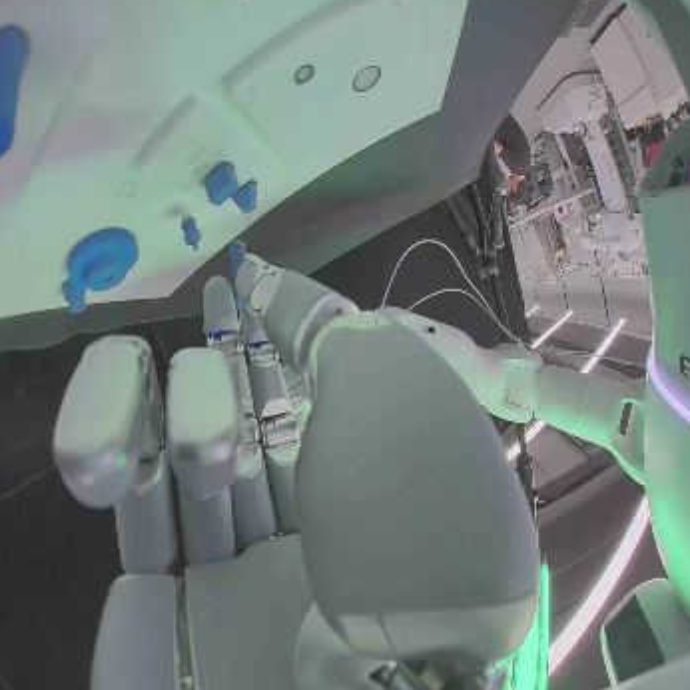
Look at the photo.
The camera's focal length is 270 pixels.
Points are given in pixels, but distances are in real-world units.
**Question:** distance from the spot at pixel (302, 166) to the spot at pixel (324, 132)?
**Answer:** 4.3 centimeters

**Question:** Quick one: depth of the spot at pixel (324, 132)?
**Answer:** 20.3 centimeters

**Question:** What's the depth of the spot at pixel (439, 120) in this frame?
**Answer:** 26.6 centimeters

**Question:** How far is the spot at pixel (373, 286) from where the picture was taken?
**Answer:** 69.2 centimeters

